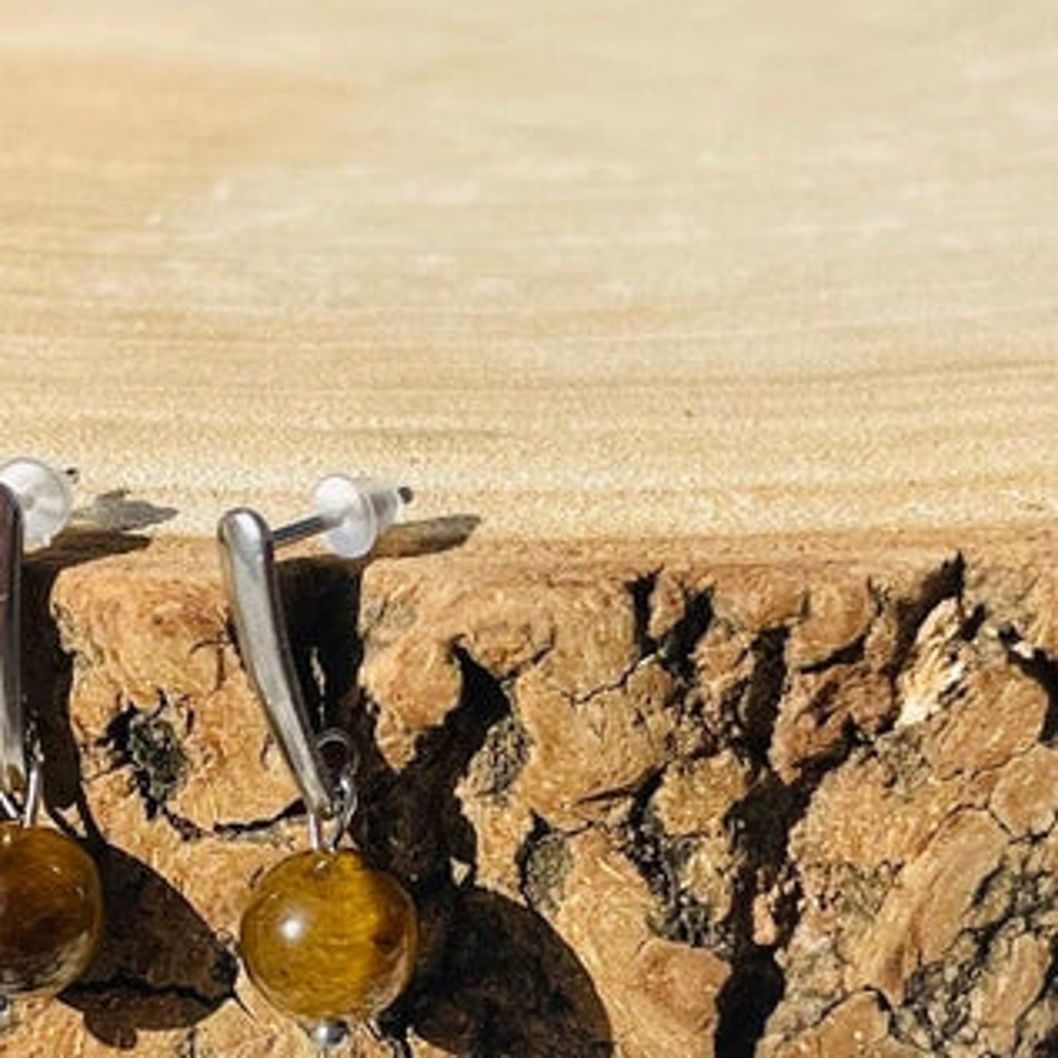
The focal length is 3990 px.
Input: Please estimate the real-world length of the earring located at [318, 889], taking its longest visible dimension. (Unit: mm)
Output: 31
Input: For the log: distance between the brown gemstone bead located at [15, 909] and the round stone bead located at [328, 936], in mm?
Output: 17
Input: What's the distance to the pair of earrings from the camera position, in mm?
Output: 222
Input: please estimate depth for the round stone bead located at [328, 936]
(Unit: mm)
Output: 221
